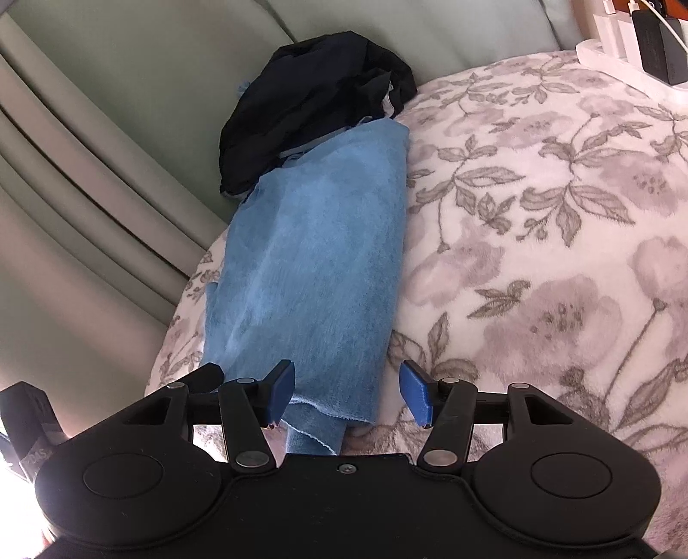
How do the surface at (508, 211) and the surface at (435, 44) compare, which is closer to the camera? Use a full sentence.
Answer: Checking the surface at (508, 211) against the surface at (435, 44), the one with less depth is the surface at (508, 211).
Which object lies further away from the lens, the surface at (371, 32) or the surface at (516, 157)? Use a full sentence.
Answer: Between the surface at (371, 32) and the surface at (516, 157), the greater distance from the camera belongs to the surface at (371, 32).
checking depth order, the surface at (195, 339) or the surface at (315, 241) nearer the camera? Use a full sentence.
Answer: Between the surface at (195, 339) and the surface at (315, 241), the one that comes first in depth is the surface at (315, 241).
Estimate how far from the lens the surface at (523, 400) is. [cm] Use a full sentence.
Answer: Along the camera's viewing axis, the surface at (523, 400) is 7.6cm out.
Say how far the surface at (508, 211) is from the surface at (523, 400). [cm] Use a full sentence.
Answer: The distance of the surface at (508, 211) from the surface at (523, 400) is about 15.6cm.
